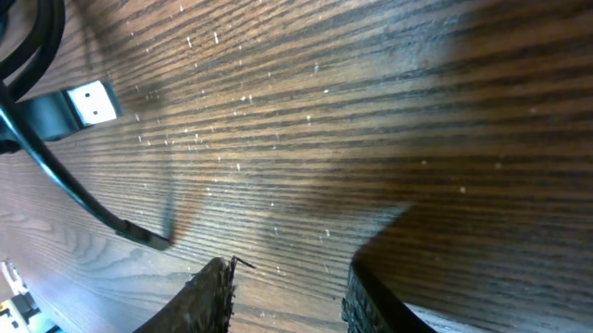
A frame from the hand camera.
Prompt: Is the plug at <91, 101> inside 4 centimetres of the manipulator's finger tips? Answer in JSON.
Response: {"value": false}

